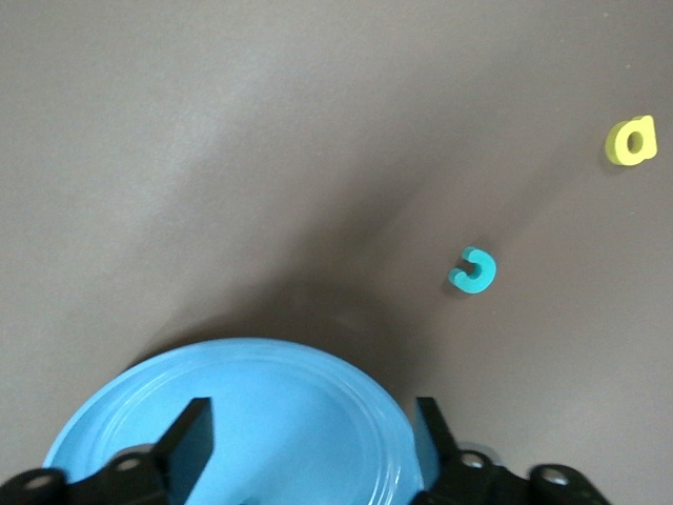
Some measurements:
Checking: how far is the spot at <82, 152> from my camera right now, in mm?
186
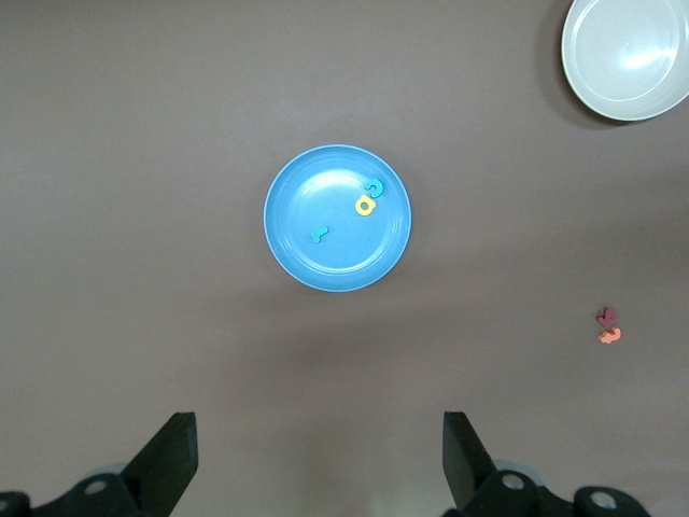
Checking: how far is the spot at <262, 177> from my camera right now, in mm?
569
